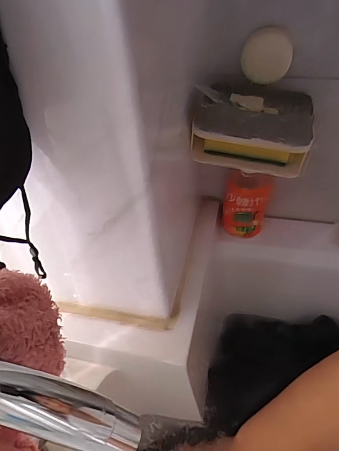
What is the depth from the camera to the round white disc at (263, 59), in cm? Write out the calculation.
Edges: (267, 26), (267, 84)
True size across the line of sight ~ 6.5 cm
Size in the image = 84 - 26 = 58 px
Focal length ~ 350 px
Depth = focal length * true size / size in the image = 350 * 6.5 / 58 = 39.2 cm
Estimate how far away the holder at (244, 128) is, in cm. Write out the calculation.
Edges: (191, 128), (314, 128)
True size across the line of sight ~ 14.4 cm
Size in the image = 314 - 191 = 123 px
Depth = focal length * true size / size in the image = 350 * 14.4 / 123 = 41.0 cm
